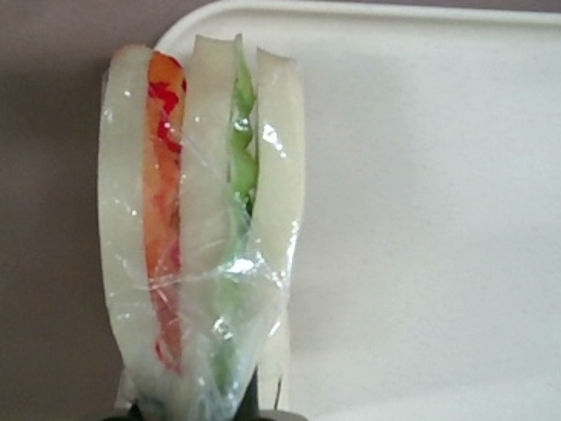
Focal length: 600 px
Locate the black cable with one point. I can't find the black cable in this picture.
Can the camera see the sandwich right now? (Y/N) Y
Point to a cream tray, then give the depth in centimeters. (521, 202), 22 centimeters
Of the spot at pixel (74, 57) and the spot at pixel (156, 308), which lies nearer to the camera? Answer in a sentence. I'd say the spot at pixel (156, 308).
